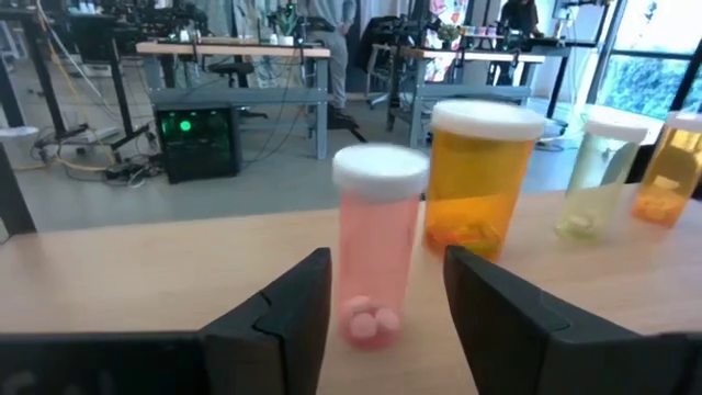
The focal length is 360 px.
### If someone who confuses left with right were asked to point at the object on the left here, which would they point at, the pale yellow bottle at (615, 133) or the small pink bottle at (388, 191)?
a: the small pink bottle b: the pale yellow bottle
b

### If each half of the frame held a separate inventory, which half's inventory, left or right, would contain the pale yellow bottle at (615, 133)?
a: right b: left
a

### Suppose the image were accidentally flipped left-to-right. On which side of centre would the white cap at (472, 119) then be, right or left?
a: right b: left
b

